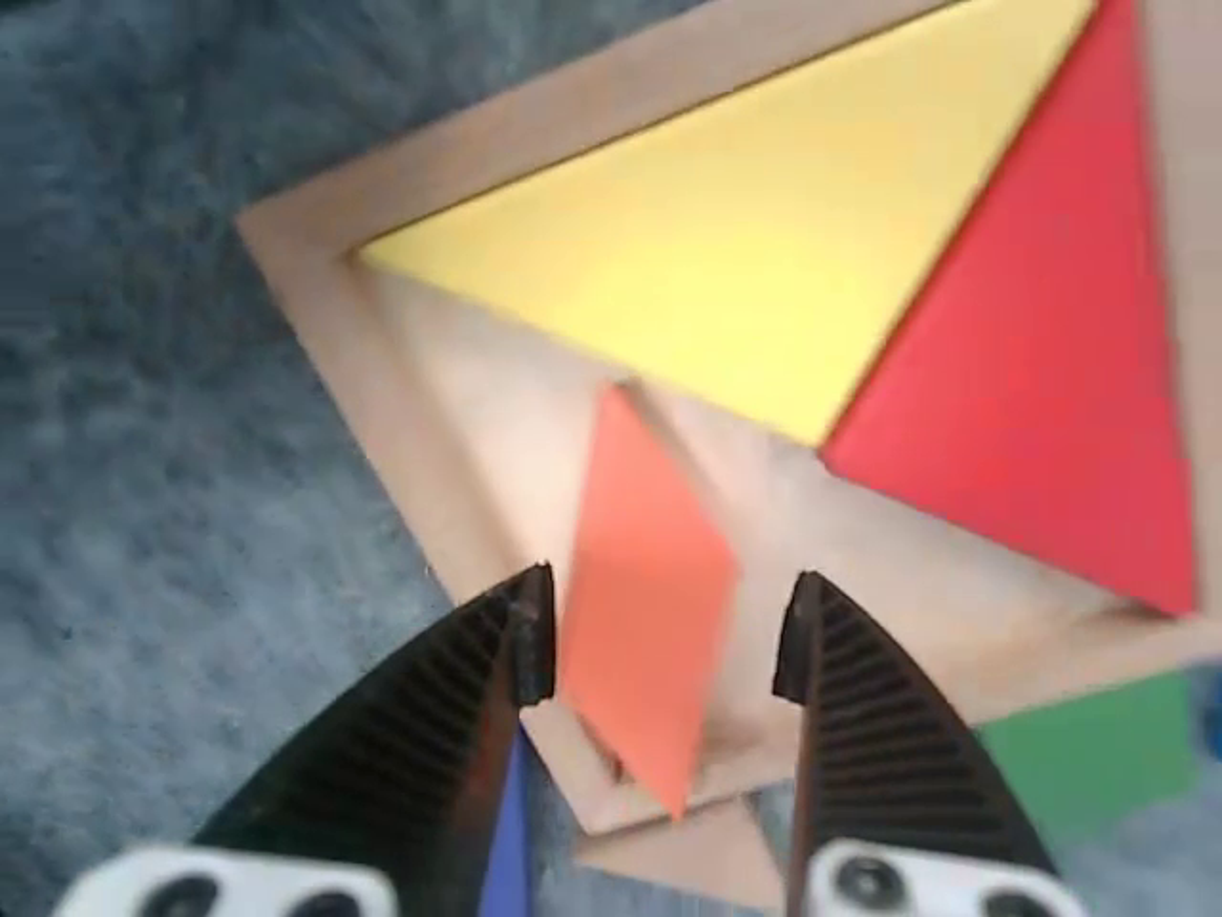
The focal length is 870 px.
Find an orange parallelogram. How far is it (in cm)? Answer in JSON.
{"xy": [650, 595], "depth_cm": 14.4}
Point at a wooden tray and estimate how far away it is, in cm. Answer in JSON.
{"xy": [365, 383], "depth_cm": 12.9}
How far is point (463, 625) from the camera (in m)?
0.109
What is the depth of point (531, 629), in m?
0.112
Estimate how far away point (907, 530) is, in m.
0.146
